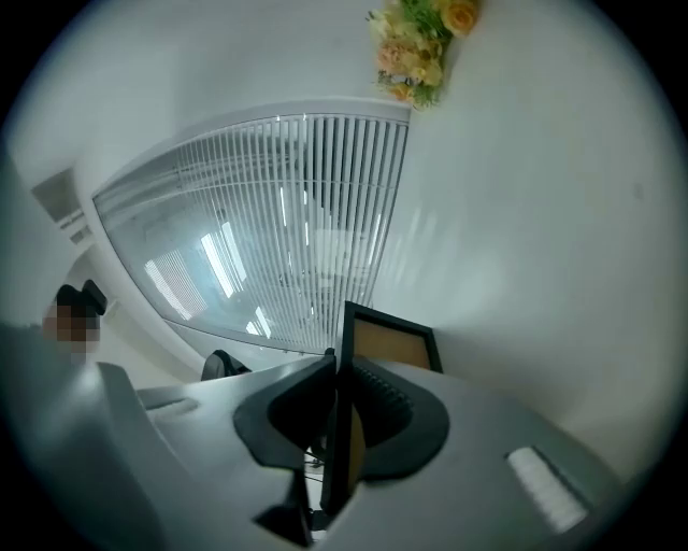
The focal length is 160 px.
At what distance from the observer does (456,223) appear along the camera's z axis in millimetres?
143

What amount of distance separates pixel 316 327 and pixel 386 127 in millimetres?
810

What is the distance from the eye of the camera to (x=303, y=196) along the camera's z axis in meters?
0.40

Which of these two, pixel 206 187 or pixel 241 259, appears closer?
pixel 206 187

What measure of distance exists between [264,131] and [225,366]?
492 mm

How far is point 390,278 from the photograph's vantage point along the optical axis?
37.7 centimetres

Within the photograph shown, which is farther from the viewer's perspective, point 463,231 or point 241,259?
point 241,259

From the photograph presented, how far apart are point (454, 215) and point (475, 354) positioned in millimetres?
134

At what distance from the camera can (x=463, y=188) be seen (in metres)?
0.13

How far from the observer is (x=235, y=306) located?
721 millimetres

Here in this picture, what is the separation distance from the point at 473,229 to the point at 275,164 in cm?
44.6

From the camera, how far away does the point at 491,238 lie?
9.7 cm

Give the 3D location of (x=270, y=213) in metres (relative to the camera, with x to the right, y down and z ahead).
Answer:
(-0.216, -0.179, 0.439)

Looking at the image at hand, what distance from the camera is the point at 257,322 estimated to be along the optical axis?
793mm

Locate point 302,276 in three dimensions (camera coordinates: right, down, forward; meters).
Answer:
(-0.149, 0.007, 0.577)

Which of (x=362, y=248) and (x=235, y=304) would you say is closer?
(x=362, y=248)

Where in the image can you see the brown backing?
(392,348)

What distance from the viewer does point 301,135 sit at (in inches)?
12.21
